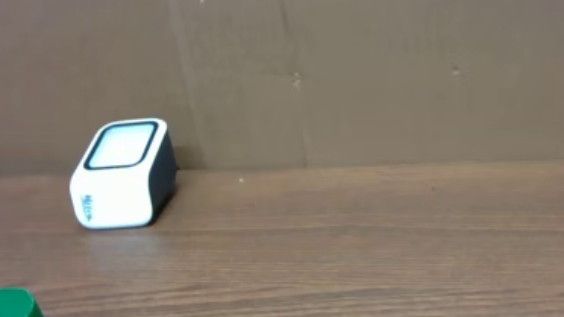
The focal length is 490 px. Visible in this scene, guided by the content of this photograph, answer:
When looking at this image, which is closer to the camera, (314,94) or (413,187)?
(413,187)

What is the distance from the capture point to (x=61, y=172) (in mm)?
785

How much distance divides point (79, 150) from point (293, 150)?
32.4cm

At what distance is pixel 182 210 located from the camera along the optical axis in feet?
1.967

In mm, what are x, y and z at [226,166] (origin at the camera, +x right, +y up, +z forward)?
(-73, -11, 700)

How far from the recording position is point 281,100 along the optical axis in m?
0.640

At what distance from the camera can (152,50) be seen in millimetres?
663

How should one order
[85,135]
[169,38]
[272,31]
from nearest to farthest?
[272,31] → [169,38] → [85,135]

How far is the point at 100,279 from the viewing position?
0.484 m

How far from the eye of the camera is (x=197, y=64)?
2.141 feet

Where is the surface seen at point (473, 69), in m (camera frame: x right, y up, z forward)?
(0.225, 0.105, 0.556)

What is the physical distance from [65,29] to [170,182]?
249 millimetres

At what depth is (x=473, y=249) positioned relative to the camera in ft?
1.391

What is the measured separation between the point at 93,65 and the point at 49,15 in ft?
0.259

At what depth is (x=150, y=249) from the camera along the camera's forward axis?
521mm

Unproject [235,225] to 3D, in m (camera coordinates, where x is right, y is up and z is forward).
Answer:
(-0.048, -0.073, 0.542)

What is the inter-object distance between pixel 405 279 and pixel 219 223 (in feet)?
0.754

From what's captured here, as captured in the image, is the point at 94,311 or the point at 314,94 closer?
the point at 94,311

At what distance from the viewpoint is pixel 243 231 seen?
1.732 feet

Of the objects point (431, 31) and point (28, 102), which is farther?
point (28, 102)

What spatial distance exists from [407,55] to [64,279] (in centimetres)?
43.4

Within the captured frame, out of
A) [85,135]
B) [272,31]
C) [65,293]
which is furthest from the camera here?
[85,135]

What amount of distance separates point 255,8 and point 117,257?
0.321m
